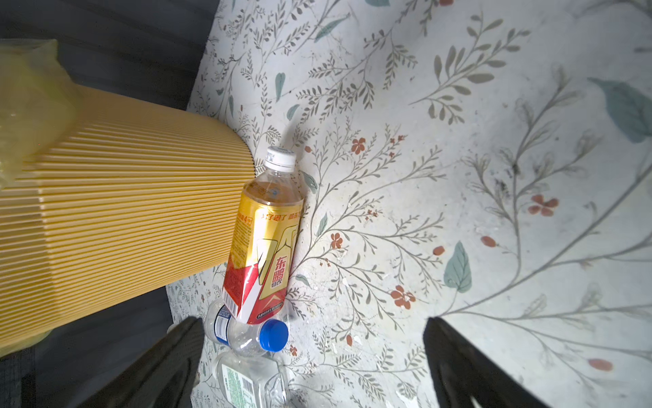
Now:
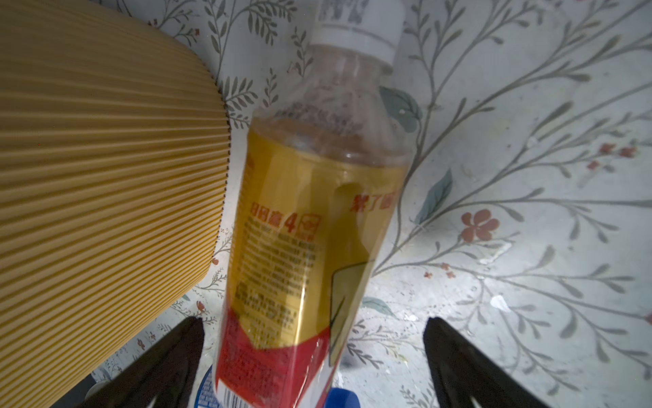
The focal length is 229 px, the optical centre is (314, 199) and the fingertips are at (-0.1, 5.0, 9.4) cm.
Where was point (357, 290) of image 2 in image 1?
[273, 251]
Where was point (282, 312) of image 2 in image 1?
[242, 253]
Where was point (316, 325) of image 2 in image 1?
[253, 260]
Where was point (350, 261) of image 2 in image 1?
[268, 237]
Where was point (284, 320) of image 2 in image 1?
[242, 256]
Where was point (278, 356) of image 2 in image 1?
[240, 272]
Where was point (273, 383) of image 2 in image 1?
[238, 285]
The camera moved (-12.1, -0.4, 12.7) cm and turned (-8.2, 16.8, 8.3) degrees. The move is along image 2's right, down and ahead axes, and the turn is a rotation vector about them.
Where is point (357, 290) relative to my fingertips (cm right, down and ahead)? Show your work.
In image 1: (273, 251)
Lens distortion: small
Corrected for the turn = (273, 251) rotated by (8.2, -16.8, -8.3) degrees = (206, 231)
Shift in x = 206 - 357 = -151 px
Pixels from centre = 206 - 314 = -108 px
Depth = (focal length * move right - pixels from centre * move ahead) / shift = (229 * (-12.1) - (-108) * 12.7) / (-151) = (-2770.9 - (-1371.6)) / (-151) = -1399.3 / (-151) = 9.3 cm
Right of the camera: about 1.7 cm
Down from the camera: about 3.5 cm
Offset = (right, down, depth) - fingertips = (1.7, 3.5, 9.3) - (-0.1, 5.0, 9.4) = (1.8, -1.5, -0.1) cm
Between the fingers? maybe
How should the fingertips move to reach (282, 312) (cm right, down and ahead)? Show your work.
In image 1: (242, 253)
Lens distortion: small
Corrected for the turn = (242, 253) rotated by (8.2, -16.8, -8.3) degrees = (170, 241)
Shift in x = 170 - 282 = -112 px
Pixels from centre = 170 - 314 = -144 px
Depth = (focal length * move right - pixels from centre * move ahead) / shift = (229 * (-12.1) - (-144) * 12.7) / (-112) = (-2770.9 - (-1828.8)) / (-112) = -942.1 / (-112) = 8.4 cm
Right of the camera: about -1.2 cm
Down from the camera: about 3.9 cm
Offset = (right, down, depth) - fingertips = (-1.2, 3.9, 8.4) - (-0.1, 5.0, 9.4) = (-1.1, -1.1, -1.0) cm
Between the fingers? maybe
